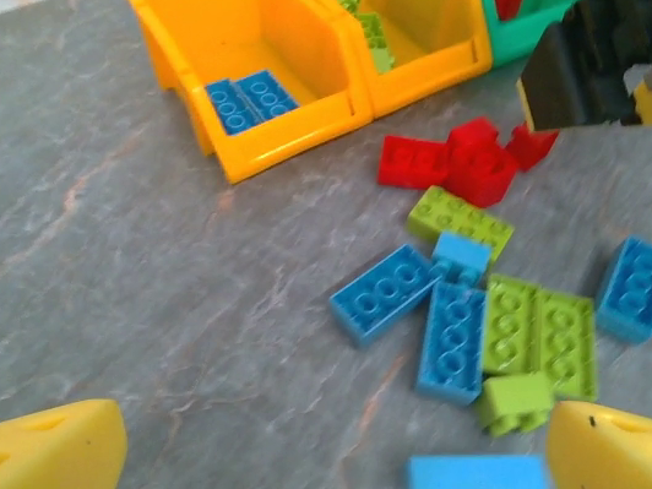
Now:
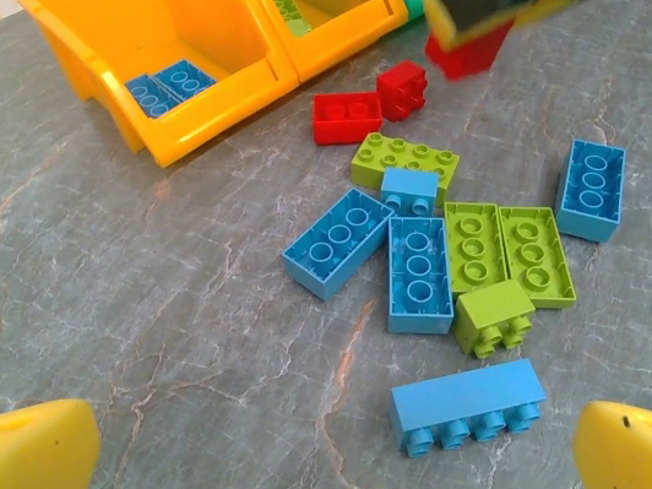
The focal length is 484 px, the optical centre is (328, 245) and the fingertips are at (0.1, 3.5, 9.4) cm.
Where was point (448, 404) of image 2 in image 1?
[457, 481]
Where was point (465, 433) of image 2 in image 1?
out of view
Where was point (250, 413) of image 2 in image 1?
[276, 441]
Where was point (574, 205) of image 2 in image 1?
[615, 304]
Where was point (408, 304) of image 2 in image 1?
[438, 373]
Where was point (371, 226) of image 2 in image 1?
[417, 285]
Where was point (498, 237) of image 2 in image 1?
[534, 320]
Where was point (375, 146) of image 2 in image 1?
[435, 202]
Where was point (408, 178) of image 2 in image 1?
[462, 246]
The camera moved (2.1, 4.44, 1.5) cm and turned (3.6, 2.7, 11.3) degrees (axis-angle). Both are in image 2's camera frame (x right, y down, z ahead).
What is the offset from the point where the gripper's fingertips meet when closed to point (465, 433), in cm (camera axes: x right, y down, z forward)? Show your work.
Match in image 1: out of view, so can't triangulate
Estimated depth ≈ 20.1 cm
Right of the camera = (x − centre x) × depth / focal length = (465 − 328) × 20.1 / 484 = 5.7 cm
Down from the camera = (y − centre y) × depth / focal length = (433 − 245) × 20.1 / 484 = 7.8 cm
From the fingertips = (right, down, depth) − fingertips = (5.7, 7.8, 20.1) − (0.1, 3.5, 9.4) = (5.6, 4.3, 10.7) cm
Would closing now pinch that exact spot? no
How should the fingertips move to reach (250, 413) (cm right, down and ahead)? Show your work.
Match in image 1: (276, 441)
Lens distortion: small
Without the rotation = (276, 441) rotated by (-3.6, -2.7, -11.3) degrees = (295, 487)
Parallax in y = 487 − 413 = 74 px
Pixels from centre = 487 − 245 = 242 px
Depth = (focal length × move down − pixels from centre × move ahead) / parallax = (484 × 4.44 − 242 × 1.5) / 74 = (2148.96 − 363) / 74 = 1785.96 / 74 = 24.1 cm
Right of the camera = (x − centre x) × depth / focal length = (250 − 328) × 24.1 / 484 = -3.9 cm
Down from the camera = (y − centre y) × depth / focal length = (413 − 245) × 24.1 / 484 = 8.4 cm
From the fingertips = (right, down, depth) − fingertips = (-3.9, 8.4, 24.1) − (0.1, 3.5, 9.4) = (-4.0, 4.9, 14.7) cm
Would closing now pinch that exact spot? no
